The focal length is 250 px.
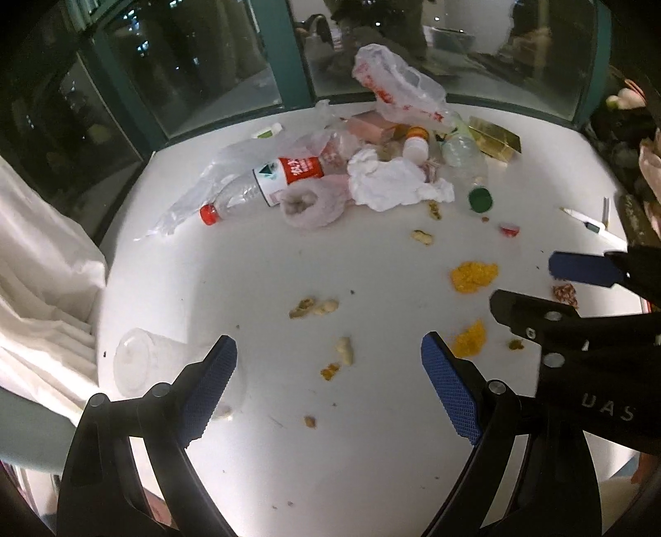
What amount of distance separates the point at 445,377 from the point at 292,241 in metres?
0.27

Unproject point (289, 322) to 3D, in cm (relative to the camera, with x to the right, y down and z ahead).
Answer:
(-4.3, 6.0, 27.7)

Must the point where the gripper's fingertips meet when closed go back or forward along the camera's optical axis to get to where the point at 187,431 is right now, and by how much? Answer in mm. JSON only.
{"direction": "back", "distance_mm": 71}

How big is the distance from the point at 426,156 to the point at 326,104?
0.707 feet

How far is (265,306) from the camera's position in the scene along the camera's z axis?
293mm

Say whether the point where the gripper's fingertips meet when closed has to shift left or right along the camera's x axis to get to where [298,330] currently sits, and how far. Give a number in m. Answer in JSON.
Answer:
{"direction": "left", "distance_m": 0.033}

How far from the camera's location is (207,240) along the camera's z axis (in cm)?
36.6

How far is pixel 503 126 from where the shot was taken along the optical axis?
40.6cm

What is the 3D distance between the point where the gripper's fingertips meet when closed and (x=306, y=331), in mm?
144

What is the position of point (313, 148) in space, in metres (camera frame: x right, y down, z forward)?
(-0.021, -0.162, 0.317)

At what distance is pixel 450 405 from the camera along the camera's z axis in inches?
3.12

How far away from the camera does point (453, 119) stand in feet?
0.93

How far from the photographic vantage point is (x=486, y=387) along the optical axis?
68 millimetres

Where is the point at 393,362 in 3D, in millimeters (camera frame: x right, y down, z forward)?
(65, 94, 236)

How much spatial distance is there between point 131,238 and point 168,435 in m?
0.55

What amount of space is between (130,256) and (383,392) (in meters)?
0.51

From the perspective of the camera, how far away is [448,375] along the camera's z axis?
0.09 m

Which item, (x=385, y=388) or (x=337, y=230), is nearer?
(x=385, y=388)

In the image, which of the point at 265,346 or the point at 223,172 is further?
the point at 223,172

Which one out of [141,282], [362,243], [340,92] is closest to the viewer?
[362,243]

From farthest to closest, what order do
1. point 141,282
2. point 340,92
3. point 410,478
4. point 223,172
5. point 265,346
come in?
point 340,92 > point 223,172 > point 141,282 > point 265,346 > point 410,478

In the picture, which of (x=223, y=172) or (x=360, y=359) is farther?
(x=223, y=172)

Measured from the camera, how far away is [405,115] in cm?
31.0

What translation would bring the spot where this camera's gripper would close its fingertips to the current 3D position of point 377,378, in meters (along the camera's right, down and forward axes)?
(0.048, 0.074, 0.101)

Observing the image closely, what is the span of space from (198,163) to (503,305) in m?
0.61

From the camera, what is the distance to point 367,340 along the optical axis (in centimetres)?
25.3

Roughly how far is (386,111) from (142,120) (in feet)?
2.31
